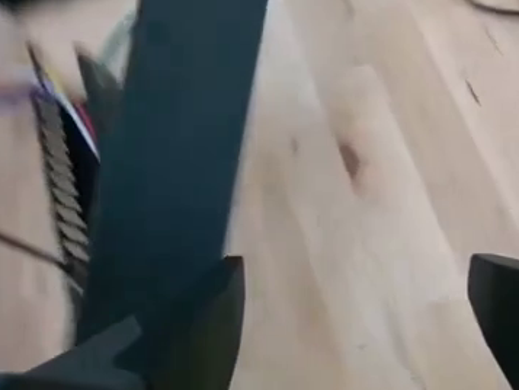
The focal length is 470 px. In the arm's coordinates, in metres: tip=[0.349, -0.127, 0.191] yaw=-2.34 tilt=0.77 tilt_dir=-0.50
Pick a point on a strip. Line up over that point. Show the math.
Strip: at (194, 117)
Where the gripper would land: (409, 336)
Error right in the image ≈ -0.033 m
Error up in the image ≈ 0.032 m
Image right, in the arm's axes = (cos(yaw), sin(yaw)) = (cos(-2.34), sin(-2.34)) = (-0.696, -0.718)
Image up, in the arm's axes = (-sin(yaw), cos(yaw)) = (0.718, -0.696)
Move = error right × image right + error up × image up = -0.033 × (-0.696, -0.718) + 0.032 × (0.718, -0.696) = (0.046, 0.001) m
New position = tip + move = (0.349, -0.127) + (0.046, 0.001) = (0.395, -0.126) m
Length of the move = √(0.046² + 0.001²) = 0.046 m
Lined up to begin with (within 0.02 m)? 0.046 ≥ 0.02, so no
